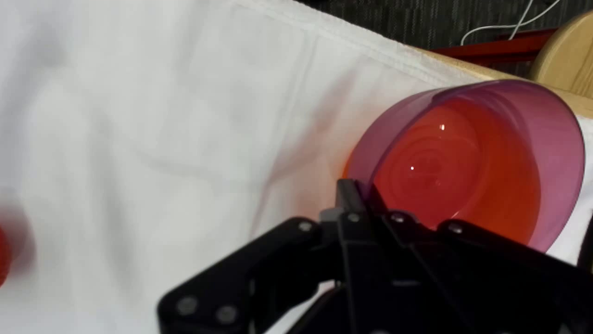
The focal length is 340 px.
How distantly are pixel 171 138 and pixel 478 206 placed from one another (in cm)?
19.7

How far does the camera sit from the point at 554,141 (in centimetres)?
17.7

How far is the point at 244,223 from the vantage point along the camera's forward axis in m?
0.224

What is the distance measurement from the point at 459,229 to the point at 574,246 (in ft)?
0.781

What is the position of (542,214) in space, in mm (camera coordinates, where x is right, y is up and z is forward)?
(141, -27, 195)

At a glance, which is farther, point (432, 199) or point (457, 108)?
point (432, 199)

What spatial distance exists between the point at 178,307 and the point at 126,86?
6.17 inches

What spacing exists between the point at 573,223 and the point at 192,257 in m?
0.297

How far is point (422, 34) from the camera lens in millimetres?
1320

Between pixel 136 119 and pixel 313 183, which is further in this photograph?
pixel 313 183

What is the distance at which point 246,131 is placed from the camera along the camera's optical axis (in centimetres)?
21.3

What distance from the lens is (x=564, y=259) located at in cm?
27.8

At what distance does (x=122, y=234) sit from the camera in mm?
211

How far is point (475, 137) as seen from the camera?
0.205 m

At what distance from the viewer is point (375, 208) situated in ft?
0.456

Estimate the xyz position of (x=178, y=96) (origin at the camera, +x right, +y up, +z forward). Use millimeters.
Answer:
(-70, 42, 202)

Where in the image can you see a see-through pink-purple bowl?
(558, 149)
